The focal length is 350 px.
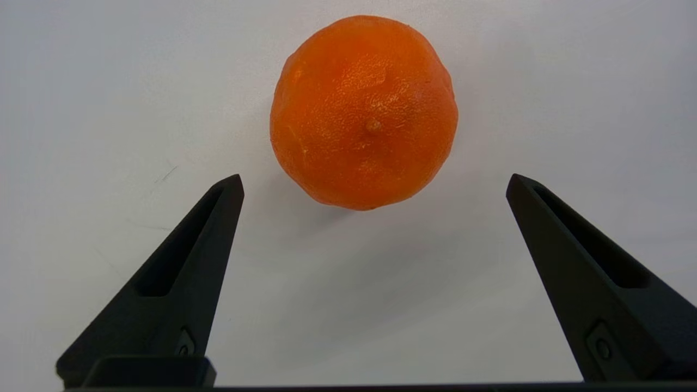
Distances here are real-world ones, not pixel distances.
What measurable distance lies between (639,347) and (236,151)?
0.18m

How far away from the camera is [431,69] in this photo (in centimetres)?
12.0

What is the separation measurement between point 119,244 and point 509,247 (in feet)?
0.76

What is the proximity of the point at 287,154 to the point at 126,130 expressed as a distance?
0.406 feet

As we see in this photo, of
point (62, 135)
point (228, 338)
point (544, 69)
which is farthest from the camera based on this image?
point (228, 338)

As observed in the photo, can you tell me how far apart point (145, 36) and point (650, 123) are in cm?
26.5

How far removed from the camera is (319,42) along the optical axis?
12.0 cm

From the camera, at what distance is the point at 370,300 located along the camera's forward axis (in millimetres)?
216

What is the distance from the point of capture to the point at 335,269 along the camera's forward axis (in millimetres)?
211

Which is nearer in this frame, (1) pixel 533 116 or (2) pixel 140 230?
(1) pixel 533 116

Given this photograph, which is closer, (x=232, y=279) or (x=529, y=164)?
(x=529, y=164)

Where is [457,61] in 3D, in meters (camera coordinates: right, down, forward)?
(0.052, -0.070, 0.176)

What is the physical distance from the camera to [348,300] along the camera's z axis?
216 mm

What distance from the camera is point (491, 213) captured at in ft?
0.65

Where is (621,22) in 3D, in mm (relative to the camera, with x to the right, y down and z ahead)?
(129, -86, 168)

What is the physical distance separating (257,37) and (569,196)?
0.19 metres

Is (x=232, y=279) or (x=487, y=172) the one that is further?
(x=232, y=279)

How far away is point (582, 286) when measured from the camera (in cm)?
8.3

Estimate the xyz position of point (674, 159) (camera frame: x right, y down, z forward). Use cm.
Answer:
(17.0, -2.2, 18.5)

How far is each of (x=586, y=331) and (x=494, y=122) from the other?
0.412ft

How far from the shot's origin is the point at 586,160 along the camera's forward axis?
0.19 metres

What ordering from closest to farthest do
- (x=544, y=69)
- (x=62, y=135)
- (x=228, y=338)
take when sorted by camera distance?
(x=544, y=69) < (x=62, y=135) < (x=228, y=338)

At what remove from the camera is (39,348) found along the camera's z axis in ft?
0.78
